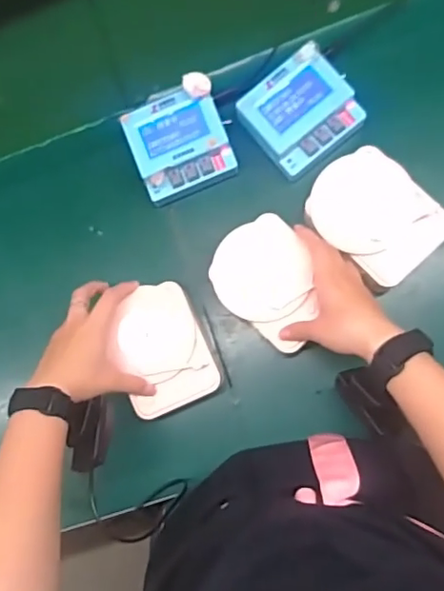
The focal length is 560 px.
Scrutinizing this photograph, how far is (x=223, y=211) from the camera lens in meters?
0.635

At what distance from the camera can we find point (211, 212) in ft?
2.081

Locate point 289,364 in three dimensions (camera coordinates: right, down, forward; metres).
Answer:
(0.074, 0.076, 0.614)

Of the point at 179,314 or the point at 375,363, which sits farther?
the point at 179,314

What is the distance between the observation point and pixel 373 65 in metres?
0.663

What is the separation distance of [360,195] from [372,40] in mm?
206

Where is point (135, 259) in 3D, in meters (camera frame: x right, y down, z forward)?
(-0.102, -0.042, 0.654)

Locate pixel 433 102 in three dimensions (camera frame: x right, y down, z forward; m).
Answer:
(0.246, -0.225, 0.675)

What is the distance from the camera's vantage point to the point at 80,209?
2.147 ft

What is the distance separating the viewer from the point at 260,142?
60.6 cm

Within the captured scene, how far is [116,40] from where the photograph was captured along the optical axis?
2.254ft

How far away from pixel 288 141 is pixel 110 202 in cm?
21.3

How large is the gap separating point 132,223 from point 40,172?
0.126 m

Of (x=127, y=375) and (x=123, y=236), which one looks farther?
(x=123, y=236)

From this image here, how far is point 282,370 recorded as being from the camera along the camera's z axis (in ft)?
2.016

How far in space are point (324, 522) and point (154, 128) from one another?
1.435ft

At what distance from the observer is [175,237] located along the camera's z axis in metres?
0.643

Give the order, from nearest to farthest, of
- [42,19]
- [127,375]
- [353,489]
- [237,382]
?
[353,489] → [127,375] → [237,382] → [42,19]

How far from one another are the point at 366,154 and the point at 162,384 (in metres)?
0.315

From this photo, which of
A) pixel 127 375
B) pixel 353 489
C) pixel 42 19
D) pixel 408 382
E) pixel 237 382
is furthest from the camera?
pixel 42 19

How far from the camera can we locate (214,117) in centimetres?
60.8

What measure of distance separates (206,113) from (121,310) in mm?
230

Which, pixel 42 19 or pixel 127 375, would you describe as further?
pixel 42 19
